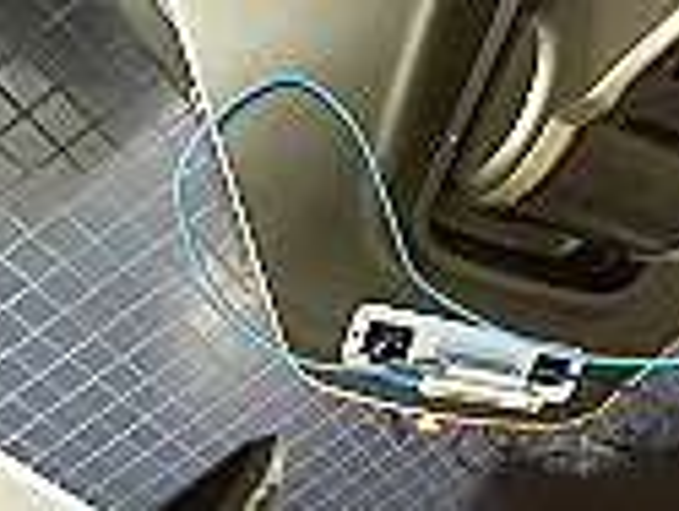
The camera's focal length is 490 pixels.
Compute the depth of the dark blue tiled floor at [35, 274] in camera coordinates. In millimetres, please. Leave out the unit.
644
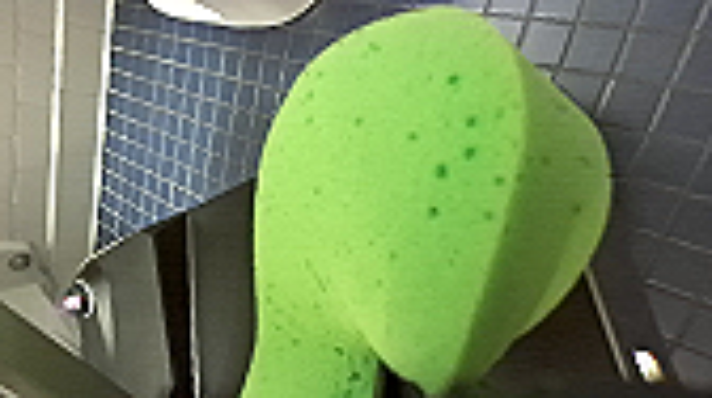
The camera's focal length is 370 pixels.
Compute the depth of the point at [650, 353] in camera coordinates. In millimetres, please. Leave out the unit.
241
